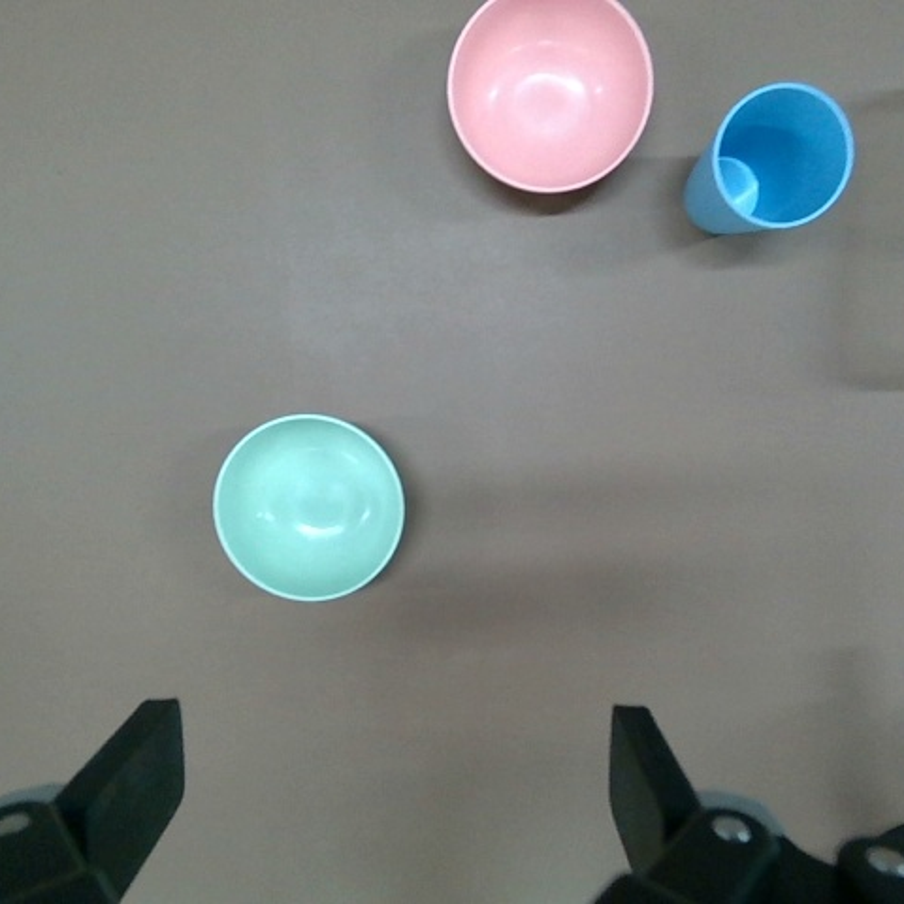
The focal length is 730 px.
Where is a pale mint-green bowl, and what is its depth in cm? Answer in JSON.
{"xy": [306, 498], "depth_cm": 56.3}
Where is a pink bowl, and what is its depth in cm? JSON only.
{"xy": [548, 83], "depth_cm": 51.6}
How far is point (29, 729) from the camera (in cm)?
59.9
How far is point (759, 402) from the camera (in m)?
0.556
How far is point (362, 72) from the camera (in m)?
0.530
